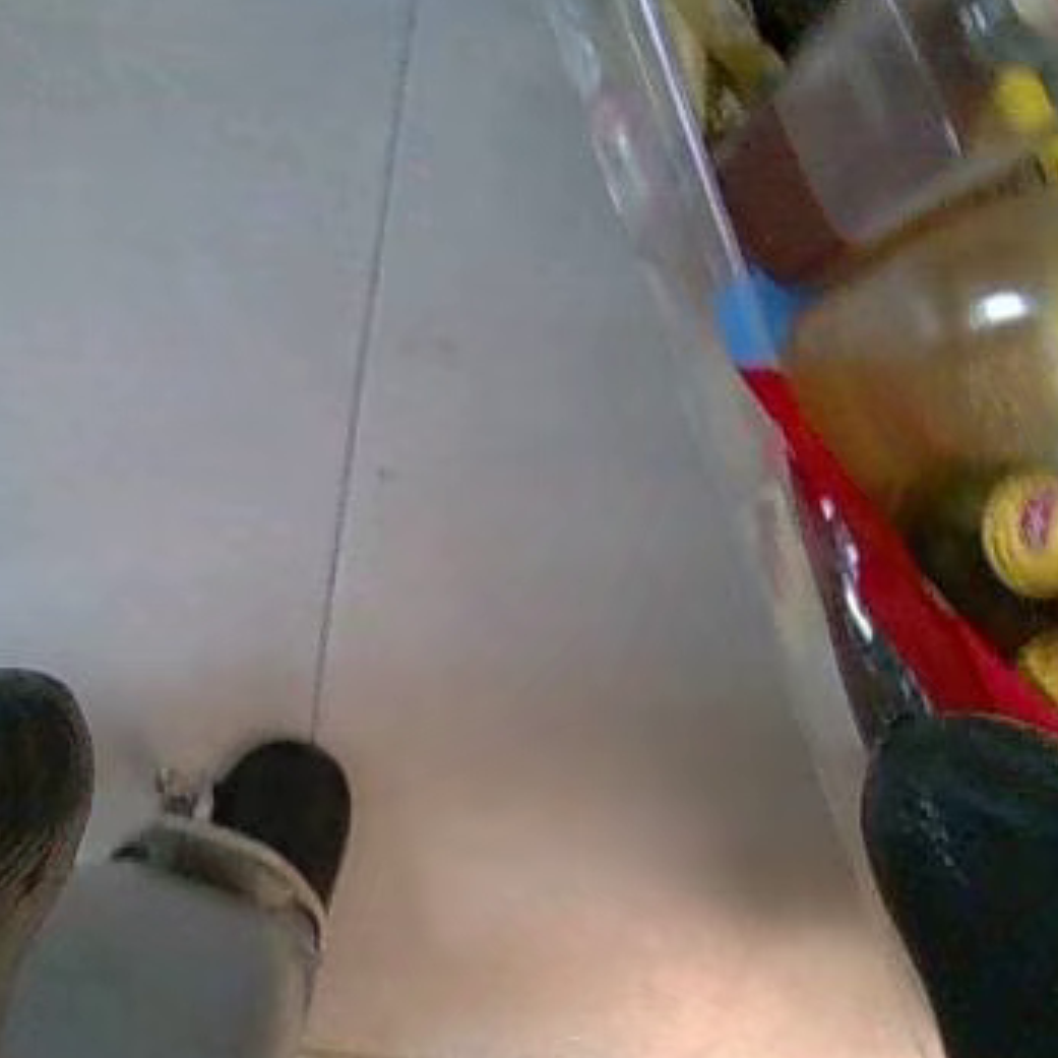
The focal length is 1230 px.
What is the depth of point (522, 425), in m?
0.637
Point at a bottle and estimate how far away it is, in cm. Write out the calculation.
Location: (998, 349)
Opposite edges: (957, 214), (1017, 467)
Span in pixels = √((1017 − 957)² + (467 − 214)²) = 260 px
Actual span ≈ 6.6 cm
Distance from the camera = focal length × actual span / span in pixels = 1230 × 6.6 / 260 = 31.2 cm
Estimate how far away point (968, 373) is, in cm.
31.5
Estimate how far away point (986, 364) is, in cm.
30.9
